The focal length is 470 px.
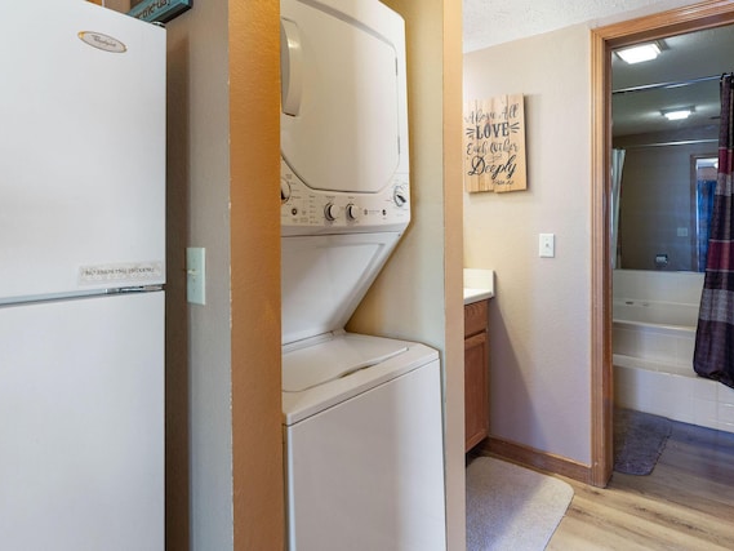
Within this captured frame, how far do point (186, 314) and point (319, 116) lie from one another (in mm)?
563

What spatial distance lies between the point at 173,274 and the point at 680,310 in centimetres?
417

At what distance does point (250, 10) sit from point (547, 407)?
228 cm

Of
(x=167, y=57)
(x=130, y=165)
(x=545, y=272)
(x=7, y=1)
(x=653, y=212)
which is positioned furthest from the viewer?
(x=653, y=212)

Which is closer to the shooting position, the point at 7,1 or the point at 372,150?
the point at 7,1

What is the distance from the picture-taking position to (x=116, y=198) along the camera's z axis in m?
0.84

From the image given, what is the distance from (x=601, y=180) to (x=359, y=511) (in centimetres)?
187

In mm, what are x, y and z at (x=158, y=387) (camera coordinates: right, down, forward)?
(-396, 213, 907)

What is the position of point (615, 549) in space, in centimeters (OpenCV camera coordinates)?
(99, 109, 186)

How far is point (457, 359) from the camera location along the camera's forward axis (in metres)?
1.54

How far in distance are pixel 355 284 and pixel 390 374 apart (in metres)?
0.37

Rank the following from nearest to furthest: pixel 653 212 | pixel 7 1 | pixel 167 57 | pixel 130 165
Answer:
pixel 7 1, pixel 130 165, pixel 167 57, pixel 653 212

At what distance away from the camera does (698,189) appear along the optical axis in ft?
13.3

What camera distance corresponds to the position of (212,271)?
90cm

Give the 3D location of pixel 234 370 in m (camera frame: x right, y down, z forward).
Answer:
(-0.24, 0.17, 0.87)

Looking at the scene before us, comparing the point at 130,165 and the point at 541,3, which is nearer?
the point at 130,165

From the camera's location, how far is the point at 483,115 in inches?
100

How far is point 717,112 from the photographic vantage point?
3.84 metres

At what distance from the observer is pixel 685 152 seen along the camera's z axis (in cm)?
416

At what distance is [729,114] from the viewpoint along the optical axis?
282cm

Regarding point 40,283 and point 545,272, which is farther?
point 545,272

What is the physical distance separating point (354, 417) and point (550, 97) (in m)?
2.00

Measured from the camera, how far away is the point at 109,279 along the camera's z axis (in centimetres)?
83
